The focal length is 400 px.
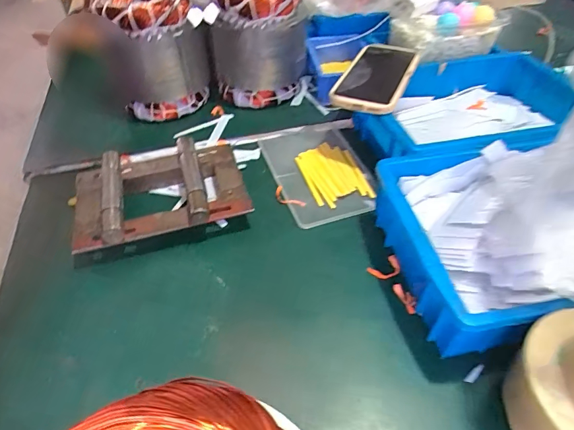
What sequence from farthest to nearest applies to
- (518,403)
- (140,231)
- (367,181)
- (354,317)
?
(367,181)
(140,231)
(354,317)
(518,403)

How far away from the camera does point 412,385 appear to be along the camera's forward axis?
1.165 feet

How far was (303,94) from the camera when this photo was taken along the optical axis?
690mm

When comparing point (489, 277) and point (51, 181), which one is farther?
point (51, 181)

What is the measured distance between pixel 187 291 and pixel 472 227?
0.958 ft

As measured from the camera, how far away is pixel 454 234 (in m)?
0.392

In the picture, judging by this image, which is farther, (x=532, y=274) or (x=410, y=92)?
(x=410, y=92)

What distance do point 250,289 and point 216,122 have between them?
0.309m

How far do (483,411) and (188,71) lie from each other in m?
0.555

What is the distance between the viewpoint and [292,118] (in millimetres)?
644

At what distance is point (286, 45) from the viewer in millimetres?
608

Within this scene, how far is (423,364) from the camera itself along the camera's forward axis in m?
0.367

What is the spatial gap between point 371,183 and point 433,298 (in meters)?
0.222

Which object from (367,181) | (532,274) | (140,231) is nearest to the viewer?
(532,274)

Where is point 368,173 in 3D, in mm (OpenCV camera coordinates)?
(110, -56, 546)

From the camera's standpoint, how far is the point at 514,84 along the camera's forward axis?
0.609 metres

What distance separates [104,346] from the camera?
0.389m

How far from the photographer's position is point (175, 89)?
0.634m

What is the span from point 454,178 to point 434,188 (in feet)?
0.080

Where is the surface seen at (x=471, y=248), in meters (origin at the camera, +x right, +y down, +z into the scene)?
(0.168, 0.031, 0.367)

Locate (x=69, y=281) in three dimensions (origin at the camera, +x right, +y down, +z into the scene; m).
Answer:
(-0.235, 0.072, 0.436)

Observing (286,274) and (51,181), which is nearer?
(286,274)

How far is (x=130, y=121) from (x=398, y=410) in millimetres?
547
